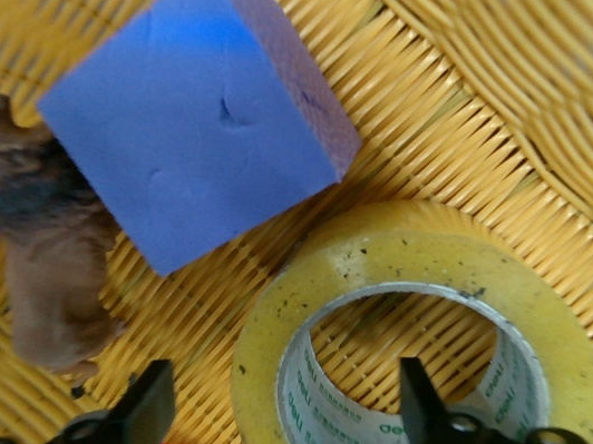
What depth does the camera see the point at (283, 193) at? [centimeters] roughly 10.6 centimeters
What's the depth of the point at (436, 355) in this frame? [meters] roughly 0.175 meters
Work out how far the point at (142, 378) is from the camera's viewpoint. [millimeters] roughly 140 millimeters
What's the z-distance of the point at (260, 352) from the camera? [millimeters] roughly 134 millimeters
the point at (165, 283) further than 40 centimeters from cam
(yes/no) no
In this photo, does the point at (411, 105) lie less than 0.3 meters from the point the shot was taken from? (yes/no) yes
